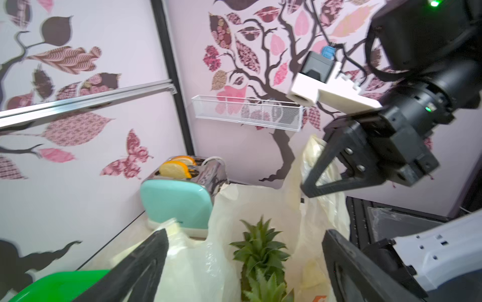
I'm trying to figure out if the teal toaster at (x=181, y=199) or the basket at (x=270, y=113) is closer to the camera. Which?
the teal toaster
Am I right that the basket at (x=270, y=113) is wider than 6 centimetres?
yes
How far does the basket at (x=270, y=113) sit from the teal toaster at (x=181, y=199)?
406 millimetres
